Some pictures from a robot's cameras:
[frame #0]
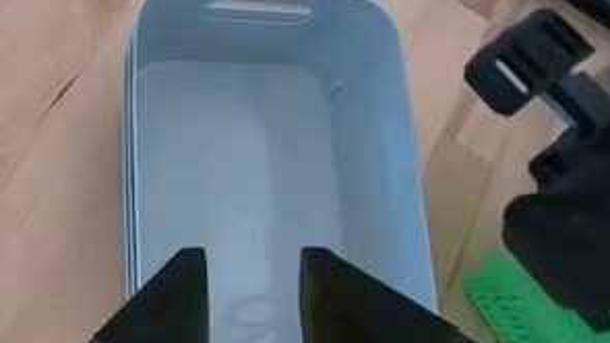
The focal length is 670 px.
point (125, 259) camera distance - 39.5 cm
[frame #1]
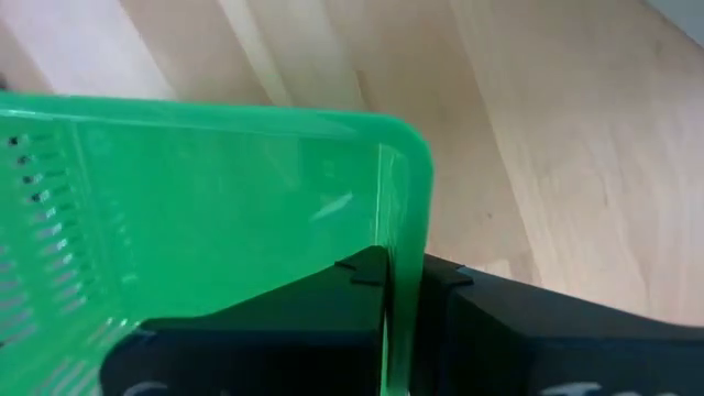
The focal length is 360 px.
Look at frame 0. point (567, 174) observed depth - 31.9 cm
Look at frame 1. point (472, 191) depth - 19.6 cm
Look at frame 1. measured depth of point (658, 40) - 15.0 cm
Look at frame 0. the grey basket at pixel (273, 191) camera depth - 42.6 cm
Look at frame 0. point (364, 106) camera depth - 39.2 cm
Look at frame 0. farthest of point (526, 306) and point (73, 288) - point (526, 306)
